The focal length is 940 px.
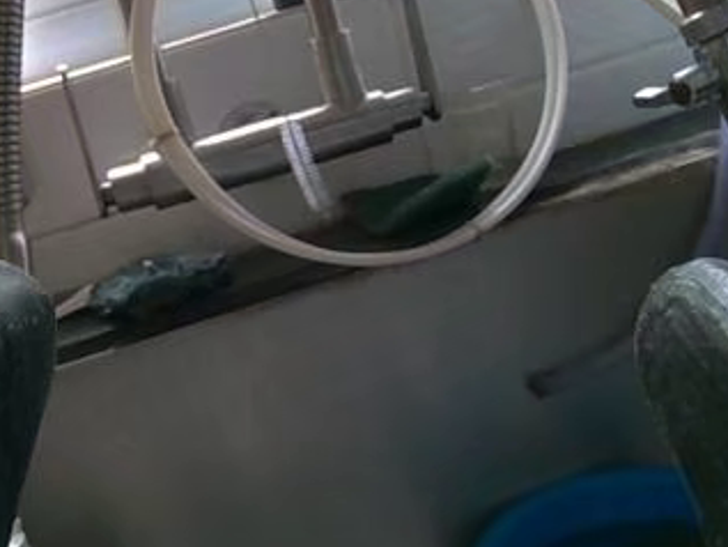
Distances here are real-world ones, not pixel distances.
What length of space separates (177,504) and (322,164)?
201mm

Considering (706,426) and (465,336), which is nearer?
(706,426)

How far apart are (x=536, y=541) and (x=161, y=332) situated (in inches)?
9.47

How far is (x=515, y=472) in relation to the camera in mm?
534

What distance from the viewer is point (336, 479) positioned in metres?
0.509

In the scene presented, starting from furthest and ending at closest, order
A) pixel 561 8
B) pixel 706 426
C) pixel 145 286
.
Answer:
pixel 561 8
pixel 145 286
pixel 706 426

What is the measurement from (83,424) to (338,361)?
0.455 ft

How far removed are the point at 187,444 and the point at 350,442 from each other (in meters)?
0.090

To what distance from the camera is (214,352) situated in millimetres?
476

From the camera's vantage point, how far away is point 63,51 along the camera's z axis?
1.599 ft

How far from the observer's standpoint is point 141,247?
493 mm

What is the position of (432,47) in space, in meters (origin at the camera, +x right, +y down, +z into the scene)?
(0.036, -0.124, 0.499)

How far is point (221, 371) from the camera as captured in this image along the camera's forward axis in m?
0.480

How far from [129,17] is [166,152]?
70 mm

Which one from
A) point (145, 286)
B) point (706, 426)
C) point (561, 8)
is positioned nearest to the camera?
point (706, 426)

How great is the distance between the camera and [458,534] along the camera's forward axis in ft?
1.756

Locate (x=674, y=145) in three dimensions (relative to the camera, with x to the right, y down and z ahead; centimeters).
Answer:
(17.3, -7.2, 52.5)

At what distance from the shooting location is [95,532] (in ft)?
1.585

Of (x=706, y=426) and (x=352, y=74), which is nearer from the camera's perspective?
(x=706, y=426)

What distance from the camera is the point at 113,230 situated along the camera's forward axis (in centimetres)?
49.2

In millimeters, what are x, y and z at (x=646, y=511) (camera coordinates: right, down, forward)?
(156, 132, 523)

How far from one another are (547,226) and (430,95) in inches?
3.76
